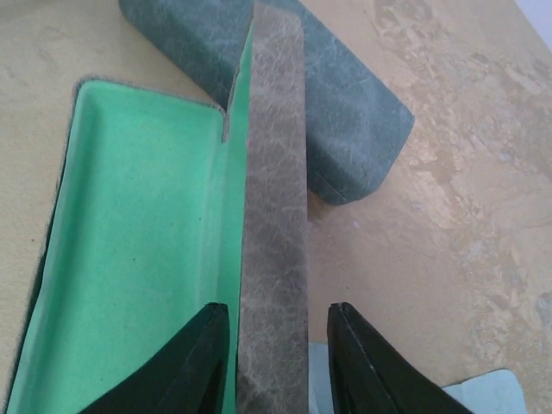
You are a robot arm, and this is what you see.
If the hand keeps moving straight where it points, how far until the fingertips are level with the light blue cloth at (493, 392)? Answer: 6.3 centimeters.
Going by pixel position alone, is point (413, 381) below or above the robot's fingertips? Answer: Below.
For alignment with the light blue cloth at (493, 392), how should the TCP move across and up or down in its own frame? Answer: 13.1 centimeters to the right; 12.0 centimeters down.
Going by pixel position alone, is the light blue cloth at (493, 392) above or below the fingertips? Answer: Below.
